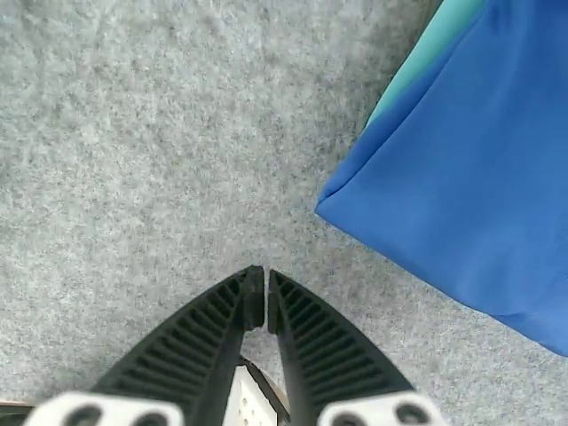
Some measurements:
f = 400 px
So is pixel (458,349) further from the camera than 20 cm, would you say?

Yes

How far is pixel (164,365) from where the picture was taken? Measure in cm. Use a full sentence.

Along the camera's viewing axis, pixel (164,365) is 8.7 cm out.

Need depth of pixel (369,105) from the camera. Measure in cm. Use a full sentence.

Pixel (369,105) sits 21.5 cm from the camera.

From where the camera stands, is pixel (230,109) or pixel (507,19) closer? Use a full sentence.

Looking at pixel (230,109) and pixel (507,19), what sits nearer the lens is pixel (507,19).

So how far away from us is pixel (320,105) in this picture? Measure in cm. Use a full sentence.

Pixel (320,105) sits 21.5 cm from the camera.

